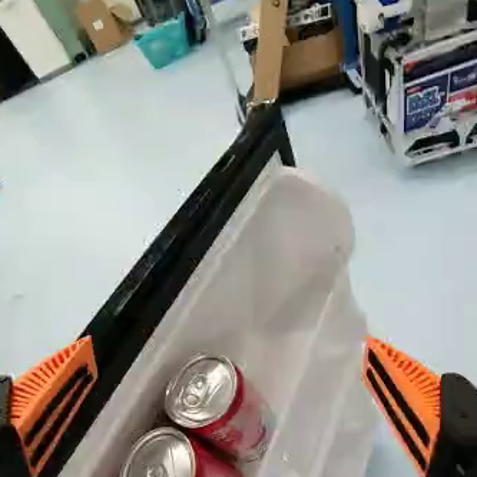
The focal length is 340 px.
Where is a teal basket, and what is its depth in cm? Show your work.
Pixel: (162, 43)
Edge pixels: (143, 54), (186, 33)
Span in the image = √((186 - 143)² + (54 - 33)²) = 48 px
True span ≈ 49.7 cm
Distance = focal length · true span / span in the image = 340 · 49.7 / 48 = 352.0 cm
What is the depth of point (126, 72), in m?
4.210
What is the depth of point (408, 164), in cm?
130.6
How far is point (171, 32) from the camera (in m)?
3.556
